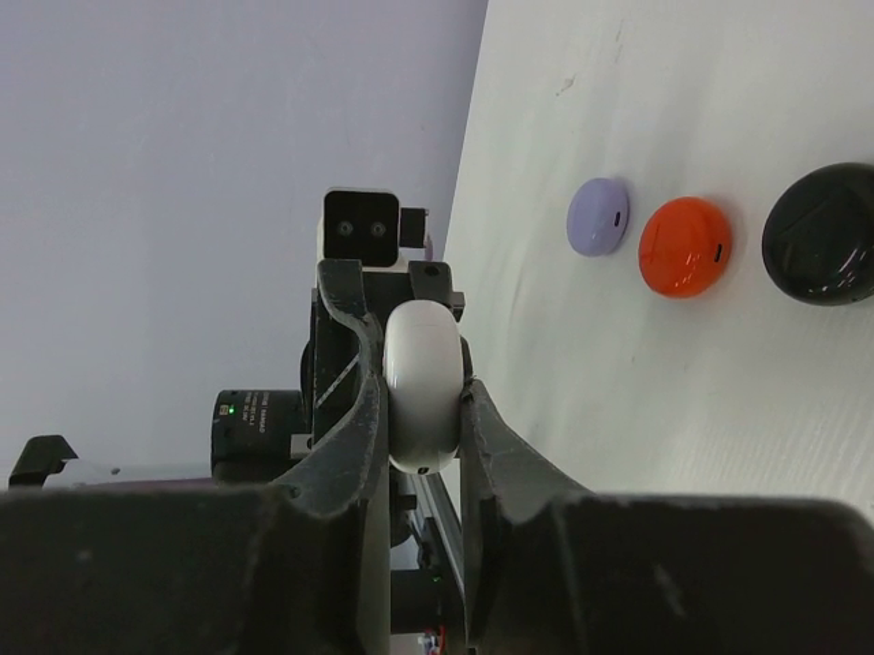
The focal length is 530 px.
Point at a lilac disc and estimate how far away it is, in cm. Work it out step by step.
Location: (598, 205)
Edges: (598, 179), (598, 255)
Size in pixels = 255 - 179 = 76 px
Physical size ≈ 4.6 cm
Distance = focal length × physical size / size in pixels = 530 × 4.6 / 76 = 32.1 cm
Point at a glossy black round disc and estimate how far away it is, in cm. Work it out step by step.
Location: (817, 238)
Edges: (818, 171), (818, 303)
Size in pixels = 303 - 171 = 132 px
Physical size ≈ 4.6 cm
Distance = focal length × physical size / size in pixels = 530 × 4.6 / 132 = 18.5 cm
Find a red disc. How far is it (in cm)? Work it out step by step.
Location: (684, 253)
Edges: (685, 197), (685, 296)
Size in pixels = 296 - 197 = 99 px
Physical size ≈ 4.7 cm
Distance = focal length × physical size / size in pixels = 530 × 4.7 / 99 = 25.2 cm
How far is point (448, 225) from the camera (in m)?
0.76
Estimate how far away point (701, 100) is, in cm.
26.8
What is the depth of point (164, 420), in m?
0.77
